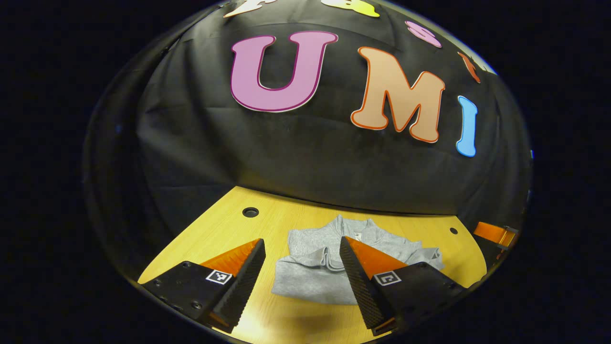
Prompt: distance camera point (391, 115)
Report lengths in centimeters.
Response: 34.3 cm

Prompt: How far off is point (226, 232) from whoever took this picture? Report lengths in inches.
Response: 13.4 in

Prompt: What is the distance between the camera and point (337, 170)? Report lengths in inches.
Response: 17.7 in

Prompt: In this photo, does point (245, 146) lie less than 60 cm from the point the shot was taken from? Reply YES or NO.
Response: YES

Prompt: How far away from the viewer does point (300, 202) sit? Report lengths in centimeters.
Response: 52.1 cm

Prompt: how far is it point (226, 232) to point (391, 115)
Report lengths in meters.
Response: 0.574 m

